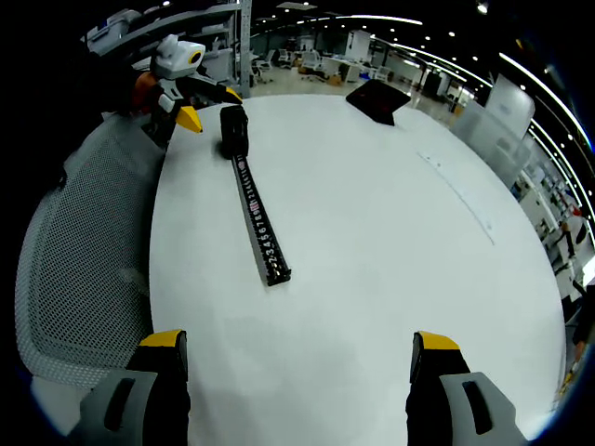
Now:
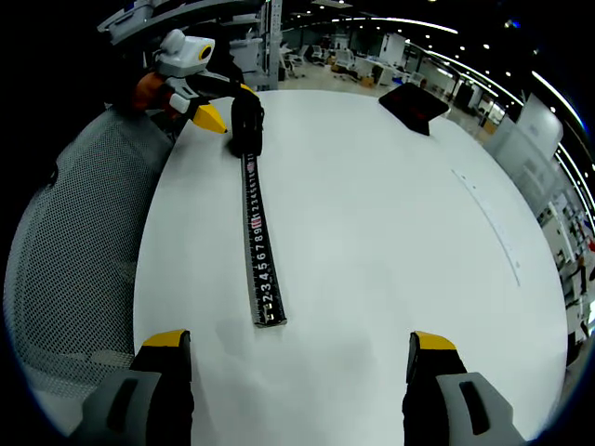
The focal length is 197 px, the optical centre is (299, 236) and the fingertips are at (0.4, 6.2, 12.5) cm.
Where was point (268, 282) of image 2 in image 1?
[278, 268]
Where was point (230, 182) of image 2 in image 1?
[224, 181]
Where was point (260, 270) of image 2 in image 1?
[269, 257]
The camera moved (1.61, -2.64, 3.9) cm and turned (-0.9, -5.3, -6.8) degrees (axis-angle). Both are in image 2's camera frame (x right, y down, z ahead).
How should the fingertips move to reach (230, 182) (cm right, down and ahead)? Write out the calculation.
In image 1: (224, 181)
Lens distortion: small
Without the rotation = (224, 181) rotated by (0.9, 5.3, 6.8) degrees = (251, 172)
Parallax in x = 251 - 230 = 21 px
Pixels from centre = 251 - 299 = -48 px
Depth = (focal length × move right - pixels from centre × move ahead) / parallax = (197 × 1.61 - (-48) × 3.9) / 21 = (317.17 - (-187.2)) / 21 = 504.37 / 21 = 24.0 cm
Right of the camera ≈ -9.1 cm
Down from the camera ≈ -7.1 cm
From the fingertips = (right, down, depth) - fingertips = (-9.1, -7.1, 24.0) - (0.4, 6.2, 12.5) = (-9.5, -13.3, 11.5) cm
Between the fingers? no
